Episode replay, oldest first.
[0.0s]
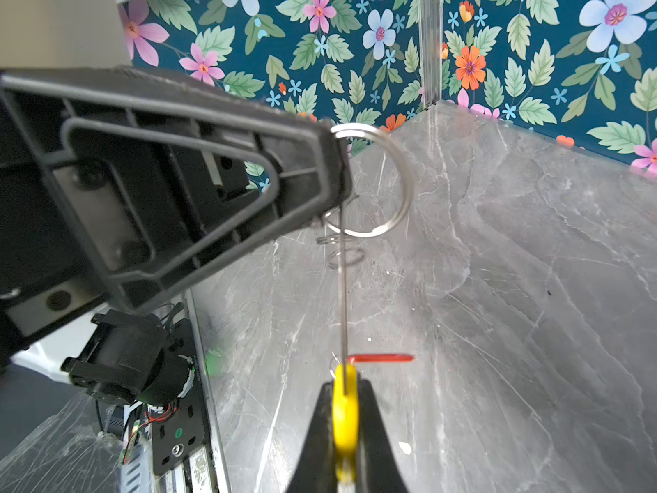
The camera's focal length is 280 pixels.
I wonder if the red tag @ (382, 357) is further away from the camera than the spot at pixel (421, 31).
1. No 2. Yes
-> 1
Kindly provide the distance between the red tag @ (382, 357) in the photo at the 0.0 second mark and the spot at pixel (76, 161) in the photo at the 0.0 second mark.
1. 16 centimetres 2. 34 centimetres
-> 2
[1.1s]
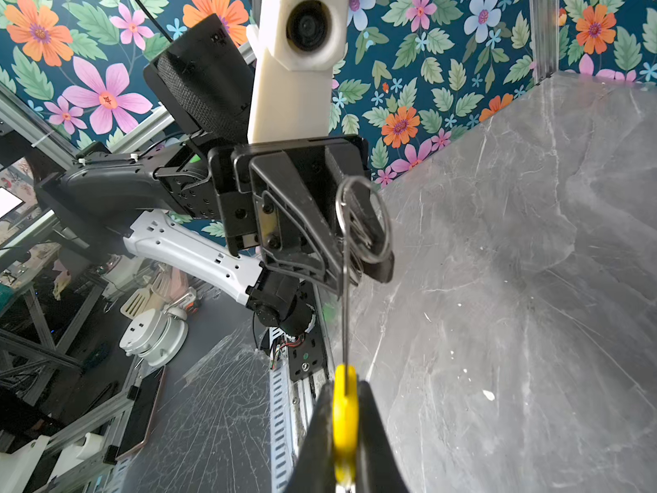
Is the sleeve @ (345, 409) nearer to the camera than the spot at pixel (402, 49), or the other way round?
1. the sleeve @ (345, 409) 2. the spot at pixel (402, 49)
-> 1
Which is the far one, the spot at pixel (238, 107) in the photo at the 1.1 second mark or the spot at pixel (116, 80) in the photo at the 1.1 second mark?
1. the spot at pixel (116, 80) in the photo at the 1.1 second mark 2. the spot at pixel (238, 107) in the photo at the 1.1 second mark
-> 1
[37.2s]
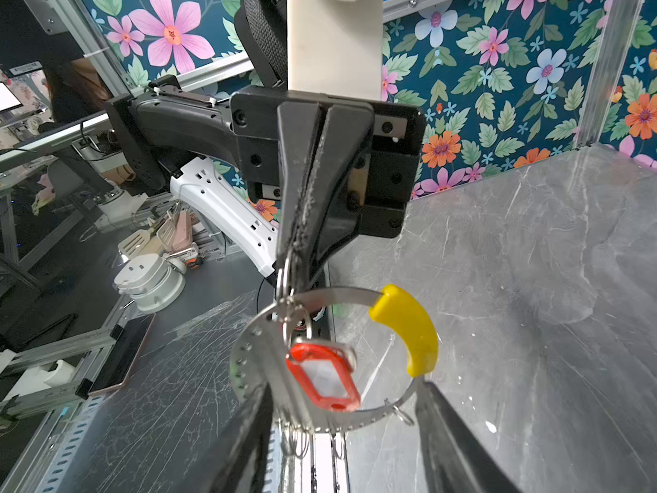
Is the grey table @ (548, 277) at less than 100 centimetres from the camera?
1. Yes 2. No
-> 1
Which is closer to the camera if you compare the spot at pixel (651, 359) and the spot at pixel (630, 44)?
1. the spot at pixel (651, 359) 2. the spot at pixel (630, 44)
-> 1
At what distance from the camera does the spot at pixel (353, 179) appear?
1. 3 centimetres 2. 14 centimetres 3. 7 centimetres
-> 2
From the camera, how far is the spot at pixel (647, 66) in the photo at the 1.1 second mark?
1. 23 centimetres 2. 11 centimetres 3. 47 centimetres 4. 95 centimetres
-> 3
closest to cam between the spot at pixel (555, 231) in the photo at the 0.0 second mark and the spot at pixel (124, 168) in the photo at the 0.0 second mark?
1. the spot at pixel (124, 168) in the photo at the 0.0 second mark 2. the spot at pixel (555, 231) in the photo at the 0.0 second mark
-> 1
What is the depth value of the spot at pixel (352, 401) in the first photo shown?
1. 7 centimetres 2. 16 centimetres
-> 1
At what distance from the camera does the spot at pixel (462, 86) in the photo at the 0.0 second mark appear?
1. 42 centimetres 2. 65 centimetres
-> 2
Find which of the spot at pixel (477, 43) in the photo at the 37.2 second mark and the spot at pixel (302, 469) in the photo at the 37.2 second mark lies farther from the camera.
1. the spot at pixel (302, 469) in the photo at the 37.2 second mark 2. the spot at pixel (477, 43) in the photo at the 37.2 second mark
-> 2
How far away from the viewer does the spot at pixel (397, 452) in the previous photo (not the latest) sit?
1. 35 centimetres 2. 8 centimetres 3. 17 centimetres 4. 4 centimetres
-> 1
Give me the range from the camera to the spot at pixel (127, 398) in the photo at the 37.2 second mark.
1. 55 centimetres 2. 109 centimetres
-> 1
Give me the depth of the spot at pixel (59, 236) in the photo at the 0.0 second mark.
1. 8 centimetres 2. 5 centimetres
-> 1
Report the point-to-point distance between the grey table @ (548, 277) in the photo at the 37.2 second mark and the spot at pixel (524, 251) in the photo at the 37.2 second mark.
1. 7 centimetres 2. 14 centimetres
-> 1
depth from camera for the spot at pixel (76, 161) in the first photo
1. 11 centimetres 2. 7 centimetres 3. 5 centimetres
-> 2
